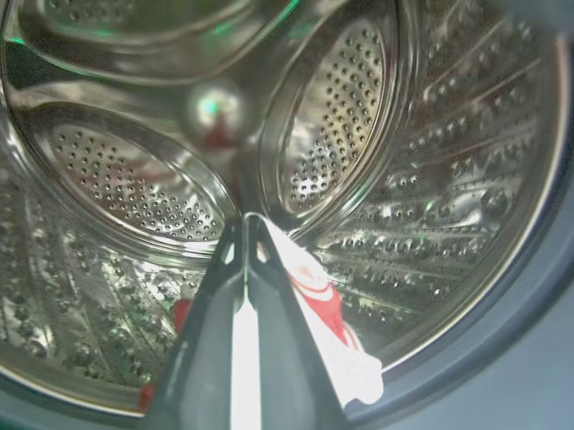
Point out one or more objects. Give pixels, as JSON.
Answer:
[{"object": "steel drum", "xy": [134, 184]}]

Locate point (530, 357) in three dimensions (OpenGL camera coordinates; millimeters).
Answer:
(137, -81, -179)

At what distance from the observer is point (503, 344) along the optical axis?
0.639 ft

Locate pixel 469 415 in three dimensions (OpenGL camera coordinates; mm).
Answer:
(112, -125, -194)

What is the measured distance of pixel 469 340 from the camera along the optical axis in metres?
0.21

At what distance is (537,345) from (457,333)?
5.1 cm

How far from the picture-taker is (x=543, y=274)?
180mm

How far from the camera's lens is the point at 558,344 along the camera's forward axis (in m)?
0.17

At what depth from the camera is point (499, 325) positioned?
202mm

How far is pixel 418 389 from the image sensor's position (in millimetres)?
221

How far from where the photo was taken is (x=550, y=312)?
6.84 inches

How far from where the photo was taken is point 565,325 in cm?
16.6
